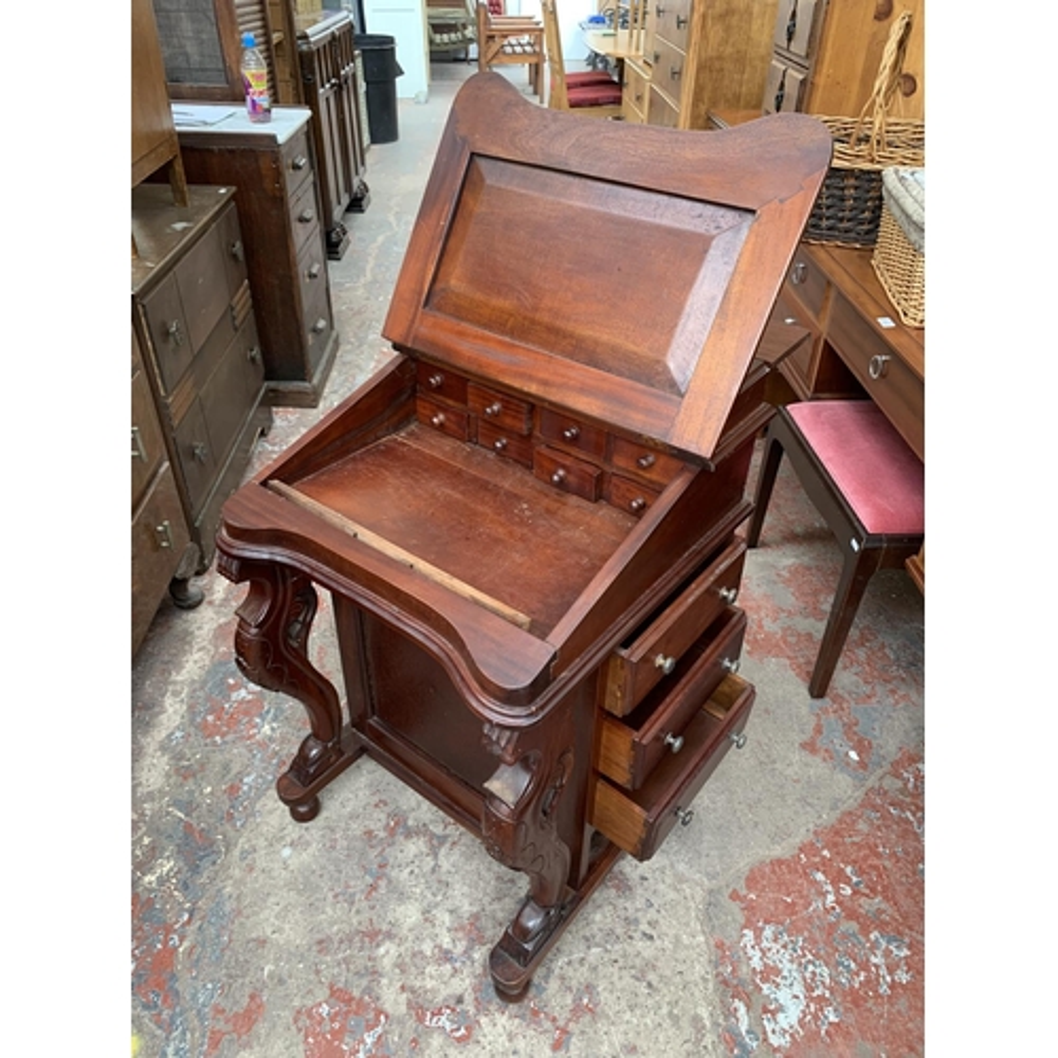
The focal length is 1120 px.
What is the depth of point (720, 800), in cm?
207.3
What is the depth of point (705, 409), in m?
1.422
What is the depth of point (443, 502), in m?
1.611
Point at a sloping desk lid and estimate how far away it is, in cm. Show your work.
Pixel: (604, 257)
Edge pixels: (405, 261), (790, 257)
Size in the image = √((790 − 405)² + (261 − 257)²) = 385 px
Actual size ≈ 51.6 cm
Depth = focal length × actual size / size in the image = 1120 × 51.6 / 385 = 150.1 cm
